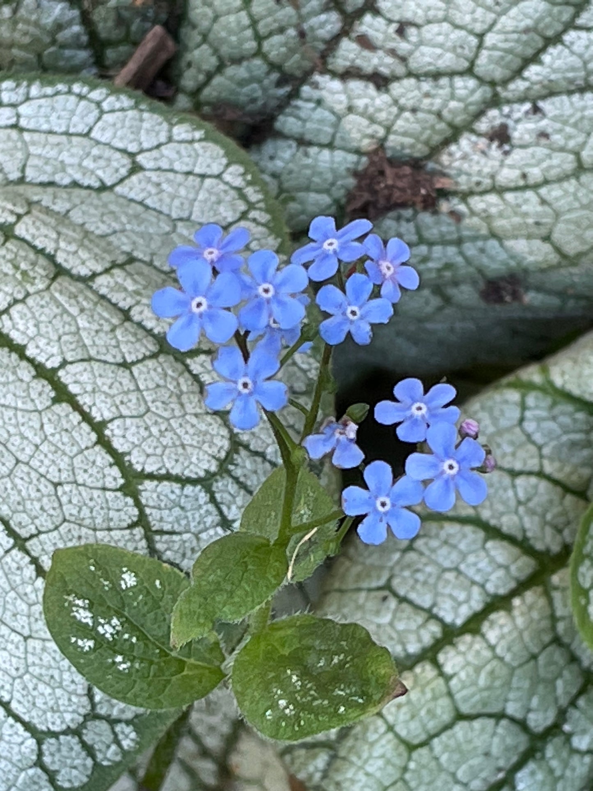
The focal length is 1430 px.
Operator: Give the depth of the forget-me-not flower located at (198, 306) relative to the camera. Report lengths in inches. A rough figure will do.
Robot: 4 inches.
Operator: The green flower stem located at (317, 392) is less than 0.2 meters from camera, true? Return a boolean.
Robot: True
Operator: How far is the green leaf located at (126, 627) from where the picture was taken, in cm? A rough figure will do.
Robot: 13 centimeters.
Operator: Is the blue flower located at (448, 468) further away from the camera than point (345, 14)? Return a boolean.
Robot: False
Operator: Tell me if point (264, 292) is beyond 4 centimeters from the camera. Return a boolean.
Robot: True
